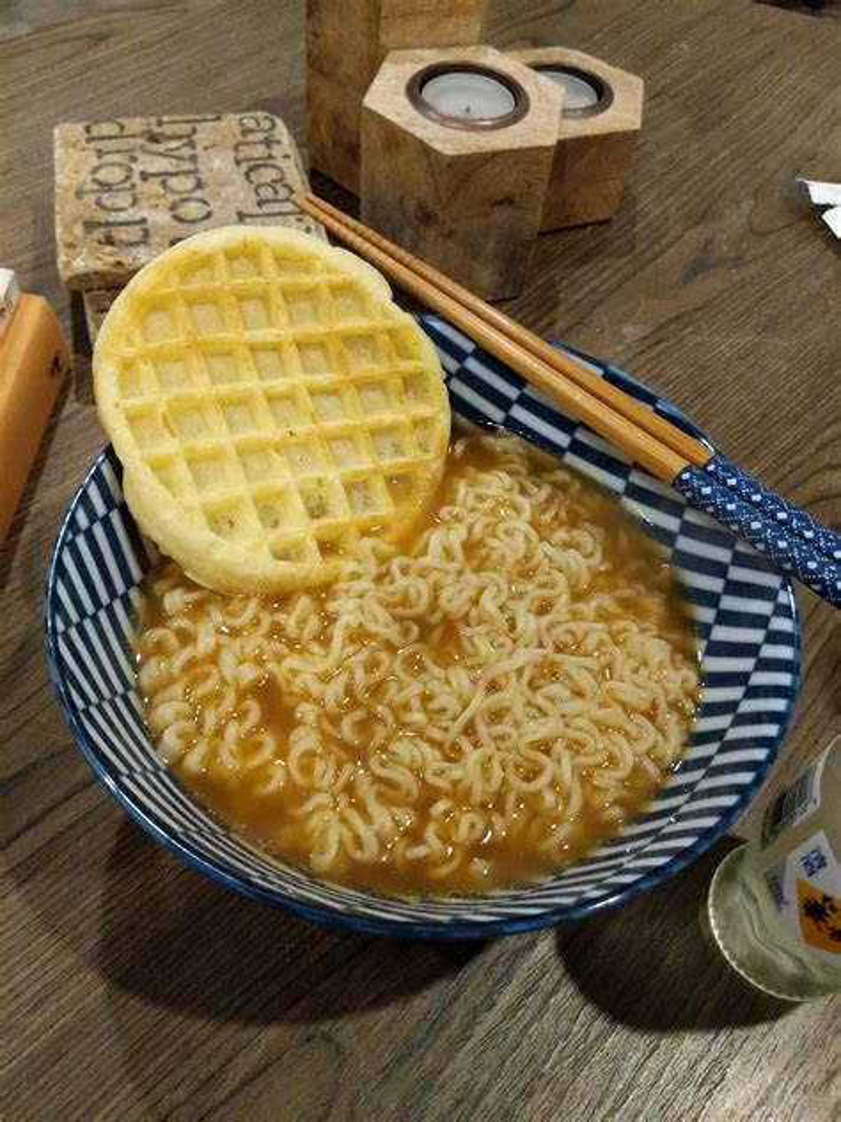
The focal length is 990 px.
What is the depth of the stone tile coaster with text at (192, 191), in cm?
37.7
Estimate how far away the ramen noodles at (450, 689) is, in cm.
26.8
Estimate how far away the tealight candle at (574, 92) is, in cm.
41.3
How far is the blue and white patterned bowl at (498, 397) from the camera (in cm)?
24.2
